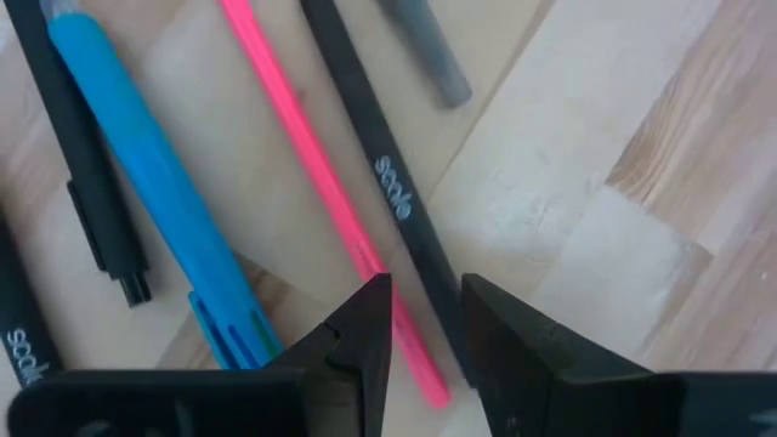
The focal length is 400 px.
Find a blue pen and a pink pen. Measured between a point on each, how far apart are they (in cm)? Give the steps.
Blue pen: pixel (236, 327), depth ≈ 11.3 cm
Pink pen: pixel (247, 28), depth ≈ 11.7 cm
Gap in the image plane ≈ 8.8 cm
Depth gap = 11.7 − 11.3 = 0.4 cm
Total distance = √(gap in the image plane² + depth gap²) = √(8.8² + 0.4²) = 8.8 cm
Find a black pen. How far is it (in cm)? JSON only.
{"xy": [328, 26], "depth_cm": 11.6}
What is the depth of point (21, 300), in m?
0.117
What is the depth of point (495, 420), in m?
0.081
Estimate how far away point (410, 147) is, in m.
0.121
